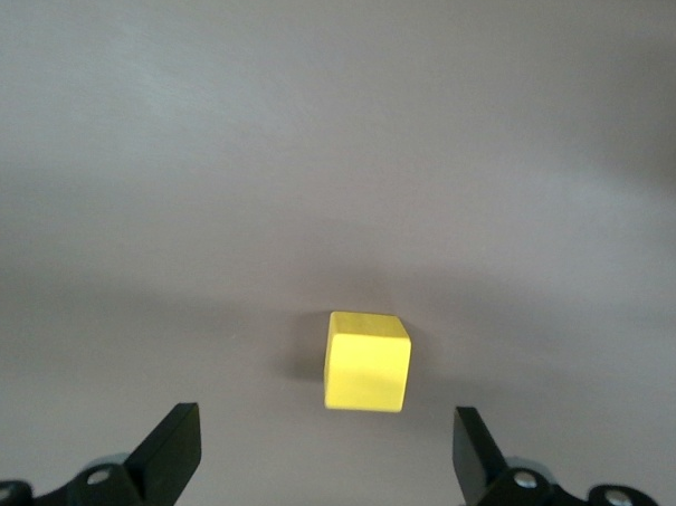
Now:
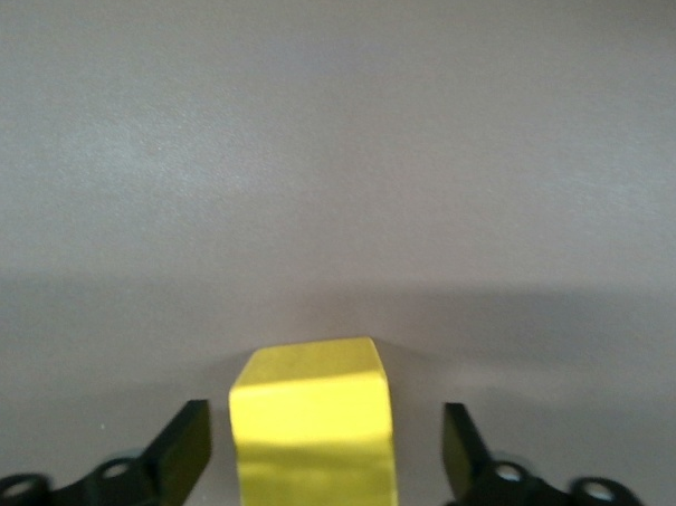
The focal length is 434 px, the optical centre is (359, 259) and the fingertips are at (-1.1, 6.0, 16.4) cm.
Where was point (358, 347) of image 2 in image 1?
[393, 322]
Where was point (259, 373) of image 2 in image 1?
[344, 327]
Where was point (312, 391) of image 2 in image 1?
[374, 344]
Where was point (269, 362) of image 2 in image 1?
[346, 321]
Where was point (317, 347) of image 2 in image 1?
[370, 317]
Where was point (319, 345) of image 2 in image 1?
[369, 317]
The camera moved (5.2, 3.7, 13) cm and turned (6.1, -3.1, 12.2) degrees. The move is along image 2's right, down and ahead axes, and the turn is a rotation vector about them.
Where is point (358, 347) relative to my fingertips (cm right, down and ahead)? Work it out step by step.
In image 1: (393, 322)
Lens distortion: small
Corrected for the turn = (393, 322) rotated by (-6.1, 3.1, -12.2) degrees = (435, 359)
Disparity in x = 435 - 358 = 77 px
Pixels from centre = 435 - 359 = 76 px
Depth = (focal length · move right - pixels from centre · move ahead) / disparity = (434 · 5.2 - 76 · 13) / 77 = (2256.8 - 988) / 77 = 1268.8 / 77 = 16.5 cm
Right of the camera = (x - centre x) · depth / focal length = (358 - 359) · 16.5 / 434 = 0.0 cm
Down from the camera = (y - centre y) · depth / focal length = (347 - 259) · 16.5 / 434 = 3.3 cm
Offset = (right, down, depth) - fingertips = (0.0, 3.3, 16.5) - (-1.1, 6.0, 16.4) = (1.1, -2.7, 0.1) cm
Between the fingers? no
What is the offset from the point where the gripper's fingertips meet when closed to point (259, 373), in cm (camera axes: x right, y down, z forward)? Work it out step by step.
In image 1: (344, 327)
Lens distortion: small
Corrected for the turn = (344, 327) rotated by (-6.1, 3.1, -12.2) degrees = (387, 374)
Disparity in x = 387 - 259 = 128 px
Pixels from centre = 387 - 359 = 28 px
Depth = (focal length · move right - pixels from centre · move ahead) / disparity = (434 · 5.2 - 28 · 13) / 128 = (2256.8 - 364) / 128 = 1892.8 / 128 = 14.8 cm
Right of the camera = (x - centre x) · depth / focal length = (259 - 359) · 14.8 / 434 = -3.4 cm
Down from the camera = (y - centre y) · depth / focal length = (373 - 259) · 14.8 / 434 = 3.9 cm
Offset = (right, down, depth) - fingertips = (-3.4, 3.9, 14.8) - (-1.1, 6.0, 16.4) = (-2.3, -2.1, -1.6) cm
Between the fingers? no
